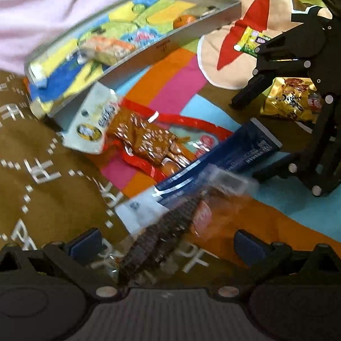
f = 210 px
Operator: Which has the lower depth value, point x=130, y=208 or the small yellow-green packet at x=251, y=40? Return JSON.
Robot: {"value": "point x=130, y=208"}
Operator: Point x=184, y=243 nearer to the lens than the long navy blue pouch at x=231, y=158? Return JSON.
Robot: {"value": true}
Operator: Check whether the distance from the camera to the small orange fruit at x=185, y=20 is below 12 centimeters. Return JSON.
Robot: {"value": false}
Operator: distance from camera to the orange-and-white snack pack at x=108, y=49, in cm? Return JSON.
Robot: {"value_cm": 23.7}
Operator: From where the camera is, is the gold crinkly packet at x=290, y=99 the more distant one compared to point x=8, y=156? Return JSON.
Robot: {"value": true}
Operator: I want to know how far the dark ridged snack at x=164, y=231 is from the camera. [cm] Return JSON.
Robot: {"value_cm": 14.1}
